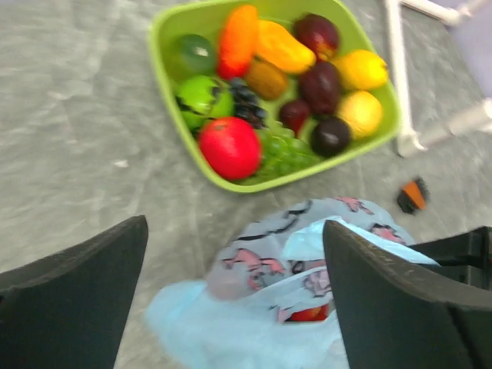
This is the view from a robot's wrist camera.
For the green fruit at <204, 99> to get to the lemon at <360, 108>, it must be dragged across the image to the right.
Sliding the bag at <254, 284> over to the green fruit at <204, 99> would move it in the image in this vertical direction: up.
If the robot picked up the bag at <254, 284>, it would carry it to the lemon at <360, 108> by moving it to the right in the frame.
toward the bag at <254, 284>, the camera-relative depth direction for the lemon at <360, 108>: closer
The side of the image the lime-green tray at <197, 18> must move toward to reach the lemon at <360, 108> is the right.
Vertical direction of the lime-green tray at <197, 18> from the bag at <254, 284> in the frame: up
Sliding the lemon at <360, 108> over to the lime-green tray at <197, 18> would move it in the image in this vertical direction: up.
